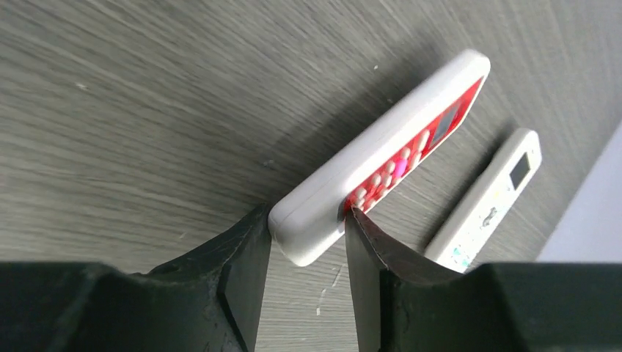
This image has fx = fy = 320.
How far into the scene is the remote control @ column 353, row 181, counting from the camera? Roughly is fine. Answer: around 14 centimetres
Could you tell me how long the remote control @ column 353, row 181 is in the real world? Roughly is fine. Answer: around 13 centimetres
